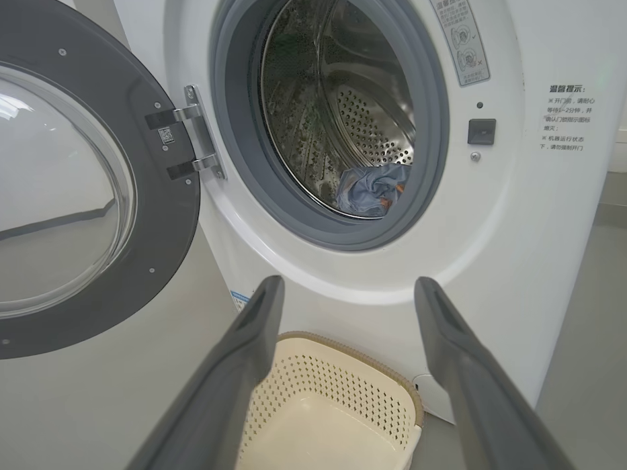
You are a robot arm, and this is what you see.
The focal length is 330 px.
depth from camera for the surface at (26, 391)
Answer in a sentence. That's 0.743 m.
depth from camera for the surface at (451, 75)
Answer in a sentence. That's 0.279 m.
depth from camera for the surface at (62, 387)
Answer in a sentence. That's 0.737 m.
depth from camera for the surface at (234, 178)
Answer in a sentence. That's 0.539 m.
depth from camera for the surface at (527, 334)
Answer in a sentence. That's 0.322 m.
